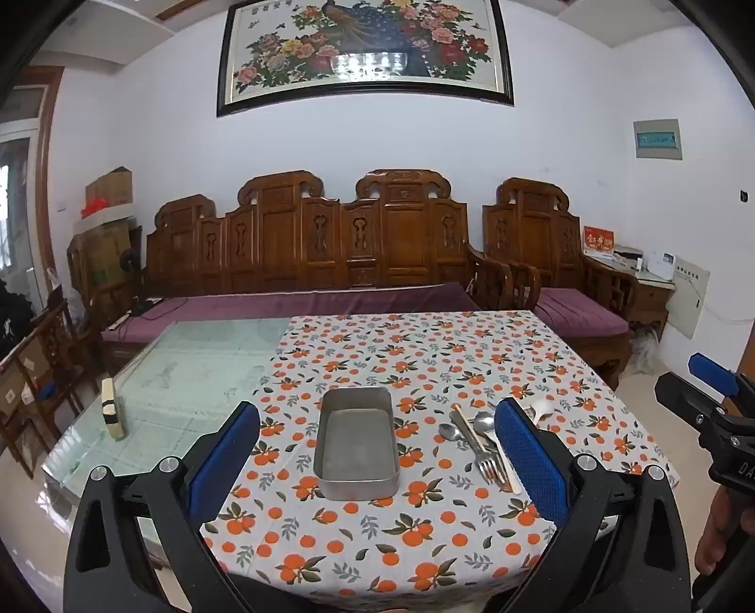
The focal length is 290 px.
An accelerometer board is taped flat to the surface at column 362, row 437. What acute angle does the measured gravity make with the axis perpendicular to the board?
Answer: 1 degree.
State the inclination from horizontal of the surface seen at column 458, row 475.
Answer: 0 degrees.
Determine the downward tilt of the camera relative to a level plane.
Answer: 22 degrees.
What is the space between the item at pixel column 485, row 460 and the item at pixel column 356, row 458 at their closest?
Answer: 111 mm.
